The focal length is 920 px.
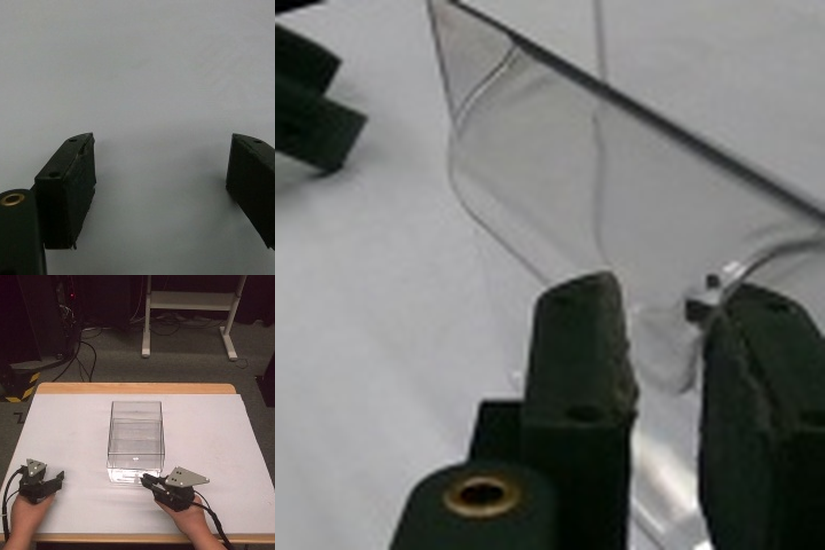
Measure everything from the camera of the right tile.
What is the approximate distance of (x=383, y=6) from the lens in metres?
0.487

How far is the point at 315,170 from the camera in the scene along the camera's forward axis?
0.346 meters

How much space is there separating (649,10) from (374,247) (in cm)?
14.4

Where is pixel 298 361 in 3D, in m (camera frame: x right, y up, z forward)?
(-0.070, -0.024, 0.257)

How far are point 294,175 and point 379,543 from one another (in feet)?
0.591

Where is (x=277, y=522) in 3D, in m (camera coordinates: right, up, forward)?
(-0.063, -0.057, 0.212)

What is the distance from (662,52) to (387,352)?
0.382ft

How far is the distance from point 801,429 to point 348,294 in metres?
0.221

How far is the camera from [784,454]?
7.5cm

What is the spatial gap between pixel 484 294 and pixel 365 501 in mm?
79

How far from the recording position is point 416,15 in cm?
47.2

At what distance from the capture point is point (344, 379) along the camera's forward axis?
9.83 inches

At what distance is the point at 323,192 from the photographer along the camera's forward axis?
1.093 feet

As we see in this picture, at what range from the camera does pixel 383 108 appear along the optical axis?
0.385 m

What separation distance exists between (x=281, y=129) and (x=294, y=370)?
0.336ft

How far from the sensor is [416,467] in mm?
221

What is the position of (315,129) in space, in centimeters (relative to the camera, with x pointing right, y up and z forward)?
(-8.1, 5.0, 32.4)

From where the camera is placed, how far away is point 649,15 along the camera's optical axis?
186mm
